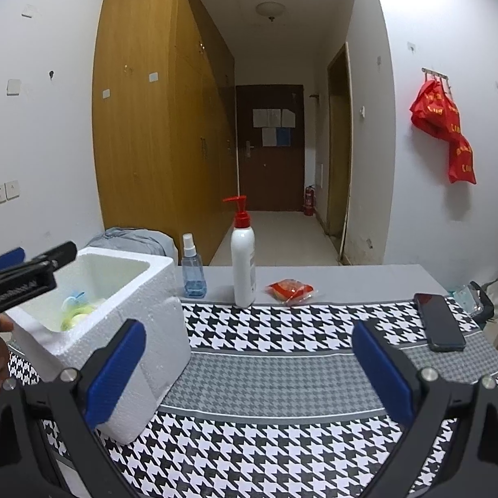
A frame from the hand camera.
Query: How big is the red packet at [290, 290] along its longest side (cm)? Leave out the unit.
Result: 8.2
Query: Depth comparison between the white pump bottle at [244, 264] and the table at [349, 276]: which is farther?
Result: table
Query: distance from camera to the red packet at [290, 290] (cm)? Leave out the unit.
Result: 46.5
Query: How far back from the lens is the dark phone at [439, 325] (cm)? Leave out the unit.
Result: 33.6
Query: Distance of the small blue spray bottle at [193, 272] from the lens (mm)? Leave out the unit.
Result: 479
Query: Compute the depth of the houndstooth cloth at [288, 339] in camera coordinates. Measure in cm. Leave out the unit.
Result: 37.5
